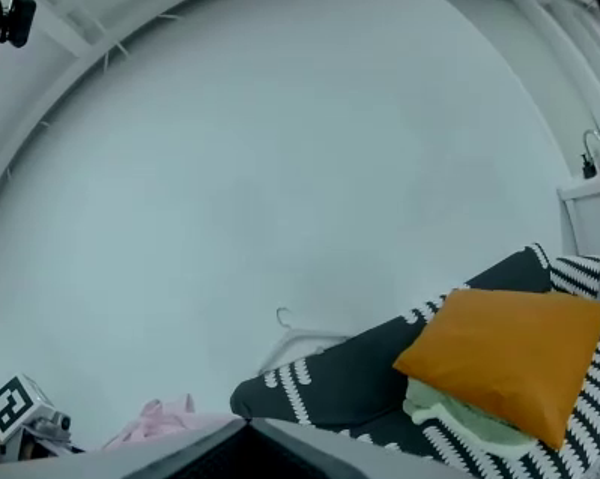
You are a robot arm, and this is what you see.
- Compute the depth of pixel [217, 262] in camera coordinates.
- 79.5 cm.
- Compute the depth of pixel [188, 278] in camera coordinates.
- 77.9 cm.
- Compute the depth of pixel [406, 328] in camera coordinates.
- 73.3 cm.
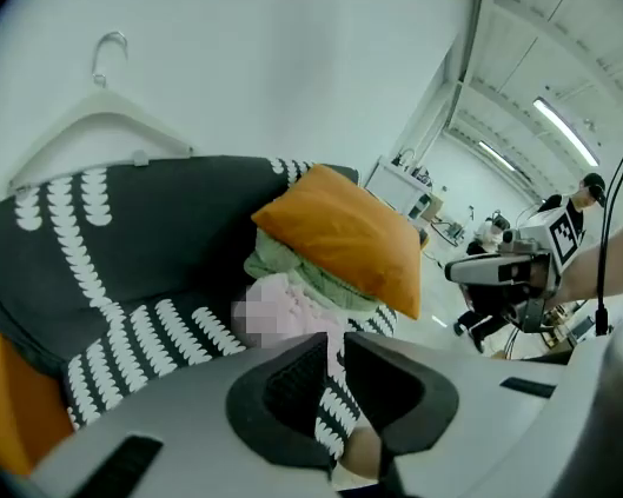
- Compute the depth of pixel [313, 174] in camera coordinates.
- 53.8 cm.
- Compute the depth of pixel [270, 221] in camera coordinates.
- 44.4 cm.
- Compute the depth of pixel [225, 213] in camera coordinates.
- 41.1 cm.
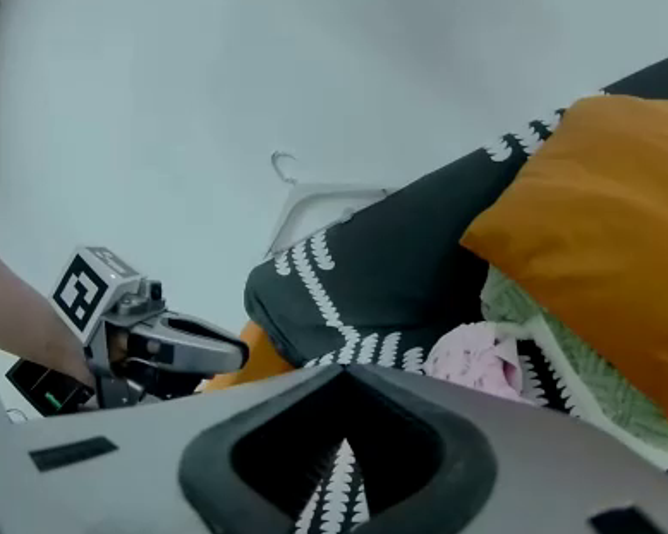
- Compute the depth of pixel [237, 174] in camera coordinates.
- 59.5 cm.
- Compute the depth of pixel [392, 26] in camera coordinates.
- 35.3 cm.
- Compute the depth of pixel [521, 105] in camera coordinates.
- 37.4 cm.
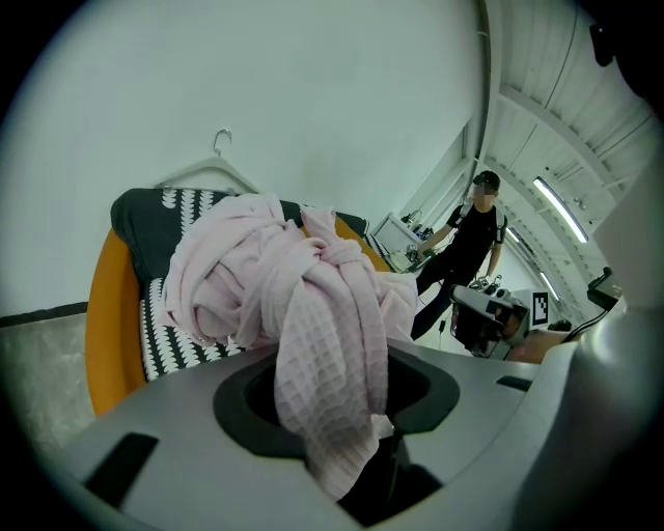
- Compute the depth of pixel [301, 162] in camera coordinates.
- 58.0 cm.
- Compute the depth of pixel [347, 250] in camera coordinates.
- 9.9 cm.
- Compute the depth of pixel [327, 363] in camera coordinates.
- 7.1 cm.
